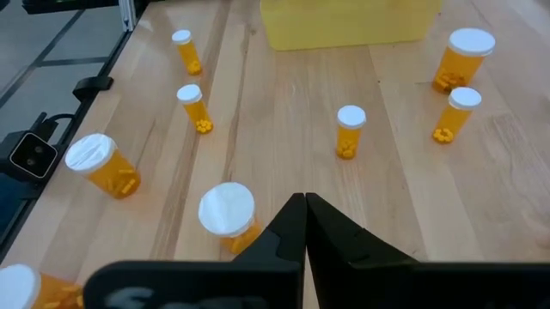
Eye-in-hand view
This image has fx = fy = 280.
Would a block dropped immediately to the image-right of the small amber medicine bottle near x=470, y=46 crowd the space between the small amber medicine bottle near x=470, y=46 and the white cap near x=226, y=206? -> No
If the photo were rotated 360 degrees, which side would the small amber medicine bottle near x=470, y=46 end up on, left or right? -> Right
